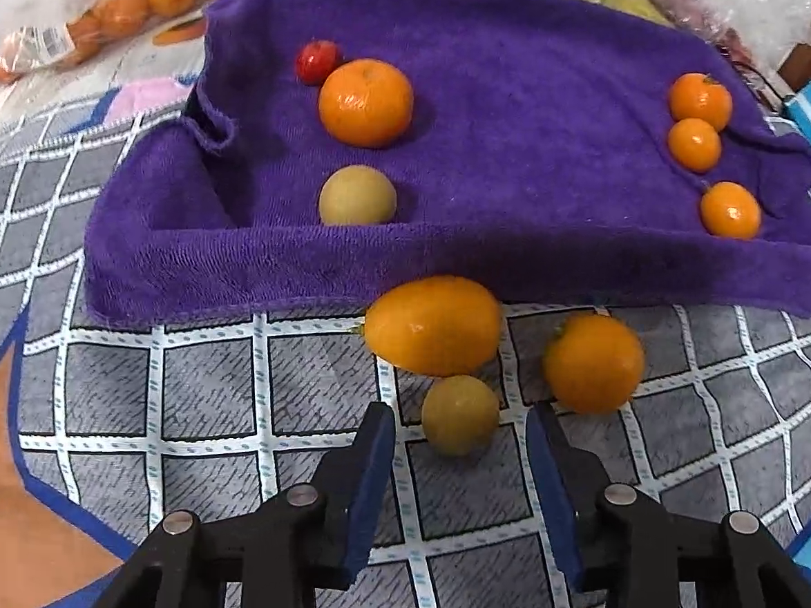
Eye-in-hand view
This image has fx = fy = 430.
(1) Of the two ends of the x-interval covering the cherry tomato at [317, 60] and the small yellow-green fruit at [461, 414], which, left or right, is set by the small yellow-green fruit at [461, 414]?
Solution: Right.
(2) A person stands opposite the camera, facing it. Is 'reach right from the small yellow-green fruit at [461, 414]' the right advice for getting the cherry tomato at [317, 60]?
Solution: Yes.
(3) If I want to set a napkin beside the round orange at [593, 364] on the side away from the oval orange fruit at [433, 323], which side of the round orange at [593, 364] is that in the image, left or right?
Solution: Right.
